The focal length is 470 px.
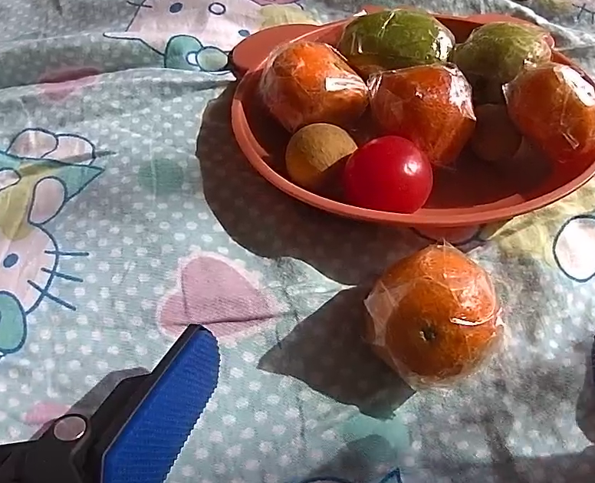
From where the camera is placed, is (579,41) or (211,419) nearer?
(211,419)

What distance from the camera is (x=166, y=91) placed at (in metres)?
0.19

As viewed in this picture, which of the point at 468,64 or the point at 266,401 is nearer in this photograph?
the point at 266,401

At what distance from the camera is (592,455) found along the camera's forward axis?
0.394ft

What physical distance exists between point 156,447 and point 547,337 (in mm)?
128

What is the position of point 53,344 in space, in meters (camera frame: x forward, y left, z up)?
(0.135, 0.080, -0.033)

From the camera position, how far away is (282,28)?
216 mm

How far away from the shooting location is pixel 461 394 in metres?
0.14

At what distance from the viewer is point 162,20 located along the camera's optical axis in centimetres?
20.9

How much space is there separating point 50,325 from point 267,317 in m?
0.07

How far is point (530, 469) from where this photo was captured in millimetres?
121

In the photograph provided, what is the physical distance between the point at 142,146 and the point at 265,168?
0.06 m

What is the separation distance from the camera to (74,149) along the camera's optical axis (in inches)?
7.09

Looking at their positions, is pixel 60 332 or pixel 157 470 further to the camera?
pixel 60 332

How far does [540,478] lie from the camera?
0.391ft

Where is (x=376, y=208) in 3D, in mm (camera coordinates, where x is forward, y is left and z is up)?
(148, -25, 10)

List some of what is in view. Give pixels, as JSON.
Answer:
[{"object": "film-wrapped orange", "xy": [436, 311]}]

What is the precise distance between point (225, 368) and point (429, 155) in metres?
0.10
